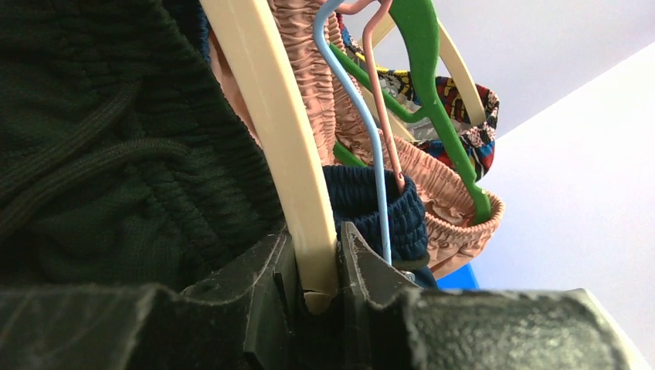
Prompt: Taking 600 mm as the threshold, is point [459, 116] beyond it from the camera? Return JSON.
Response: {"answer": false}

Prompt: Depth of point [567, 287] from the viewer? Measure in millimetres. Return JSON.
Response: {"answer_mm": 761}

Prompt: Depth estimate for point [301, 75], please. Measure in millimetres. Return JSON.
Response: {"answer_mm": 204}

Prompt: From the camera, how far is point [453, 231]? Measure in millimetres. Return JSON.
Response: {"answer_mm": 238}

